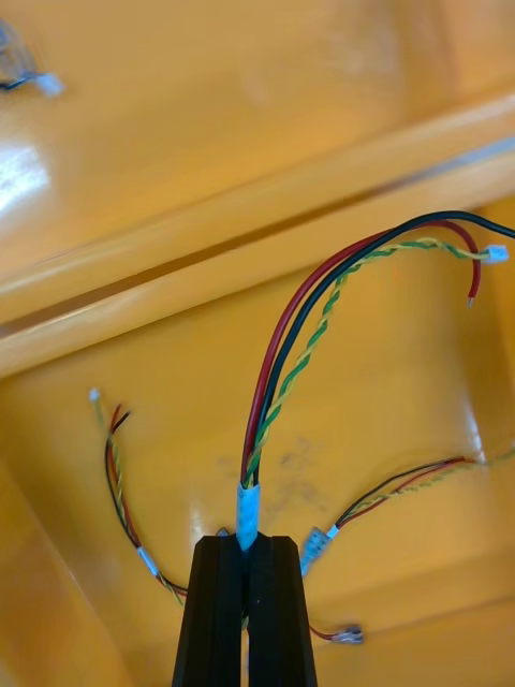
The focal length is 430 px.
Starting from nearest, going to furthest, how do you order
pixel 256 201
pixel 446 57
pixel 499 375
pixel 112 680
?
pixel 256 201
pixel 446 57
pixel 499 375
pixel 112 680

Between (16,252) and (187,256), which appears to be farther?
(16,252)

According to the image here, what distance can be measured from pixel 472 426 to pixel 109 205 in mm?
234

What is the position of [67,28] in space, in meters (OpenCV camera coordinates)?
(-0.080, -0.139, 0.185)

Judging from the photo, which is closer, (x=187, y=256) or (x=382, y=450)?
(x=187, y=256)

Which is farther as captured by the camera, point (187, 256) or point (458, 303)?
point (458, 303)

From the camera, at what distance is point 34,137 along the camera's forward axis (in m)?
0.198

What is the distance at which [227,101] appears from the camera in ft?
0.640

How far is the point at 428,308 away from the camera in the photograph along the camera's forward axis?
22.6 centimetres

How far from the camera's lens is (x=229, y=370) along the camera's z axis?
9.23 inches

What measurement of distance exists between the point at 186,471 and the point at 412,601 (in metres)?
0.181

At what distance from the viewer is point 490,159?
143 millimetres

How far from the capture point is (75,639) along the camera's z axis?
266 millimetres

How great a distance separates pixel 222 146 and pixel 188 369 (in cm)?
11.5

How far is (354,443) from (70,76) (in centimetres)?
23.8

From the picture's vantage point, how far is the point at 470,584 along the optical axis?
0.281 m

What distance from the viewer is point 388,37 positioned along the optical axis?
0.188 metres

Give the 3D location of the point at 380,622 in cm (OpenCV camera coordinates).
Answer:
(9.1, 19.2, 28.9)

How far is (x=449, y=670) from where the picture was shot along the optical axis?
264 mm

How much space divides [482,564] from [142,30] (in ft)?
1.182

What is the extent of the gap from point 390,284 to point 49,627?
0.915ft

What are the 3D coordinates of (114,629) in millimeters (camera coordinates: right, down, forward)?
(-93, 199, 291)

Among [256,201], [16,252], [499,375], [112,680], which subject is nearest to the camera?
[256,201]
